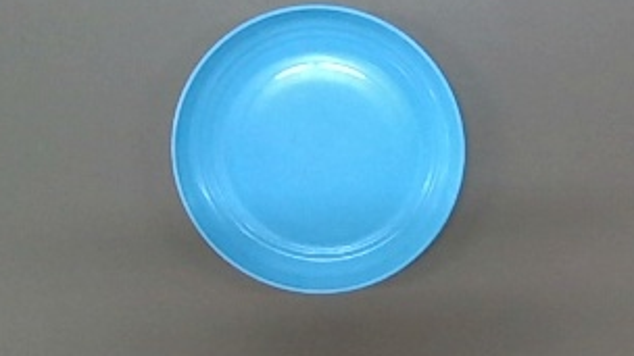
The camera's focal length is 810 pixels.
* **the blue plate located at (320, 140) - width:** 20 cm
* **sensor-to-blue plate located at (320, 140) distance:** 57 cm
